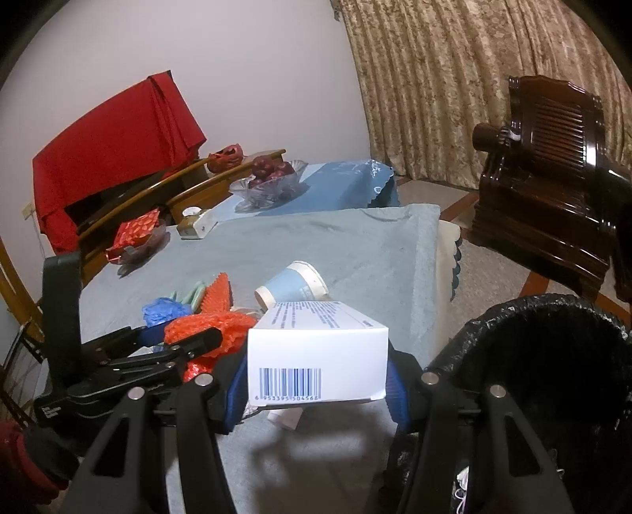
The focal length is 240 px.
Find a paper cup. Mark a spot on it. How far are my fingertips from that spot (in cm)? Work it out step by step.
Where the fingertips would meet: at (318, 336), depth ≈ 12.9 cm
Paper cup: at (299, 282), depth ≈ 29.0 cm
Ahead = object depth − fingertip depth = 29.0 − 12.9 = 16.1 cm
Right of the fingertips ≈ -2.1 cm
Down from the fingertips ≈ -2.1 cm
Total distance = √(ahead² + right² + down²) = √(16.1² + (-2.1)² + (-2.1)²) = 16.4 cm
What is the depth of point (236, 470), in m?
0.156
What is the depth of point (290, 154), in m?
1.918
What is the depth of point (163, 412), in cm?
5.9
